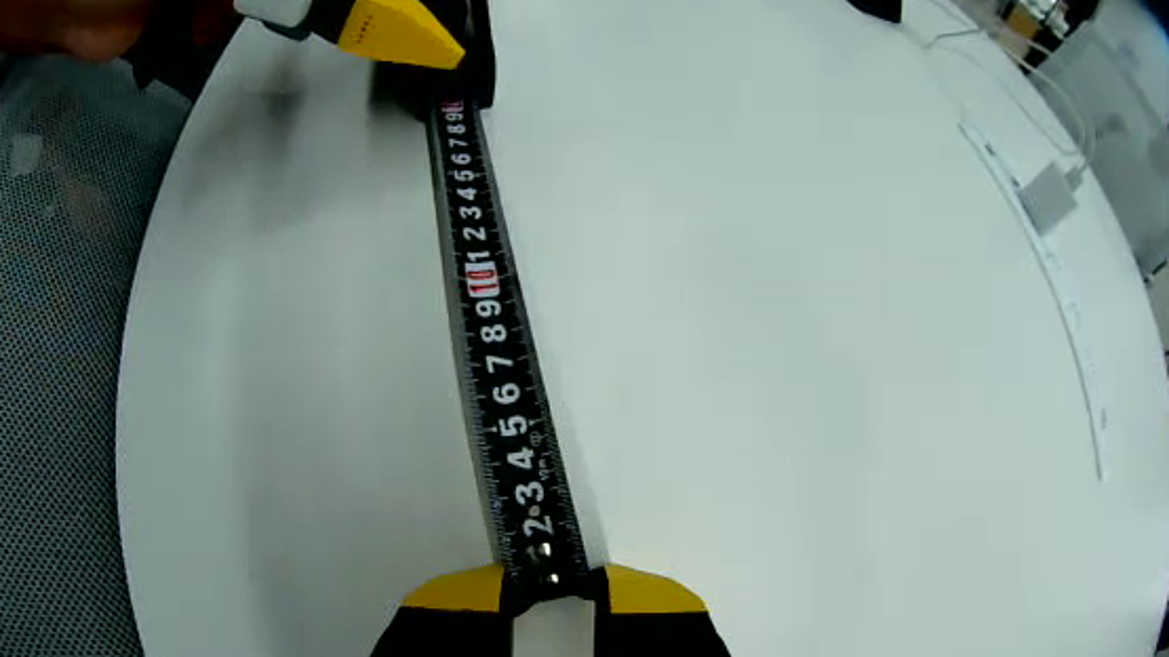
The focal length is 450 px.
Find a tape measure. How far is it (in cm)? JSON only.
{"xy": [514, 445], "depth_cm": 11.5}
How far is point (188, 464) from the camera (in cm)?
13.4
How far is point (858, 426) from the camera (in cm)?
13.3
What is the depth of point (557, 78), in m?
0.187
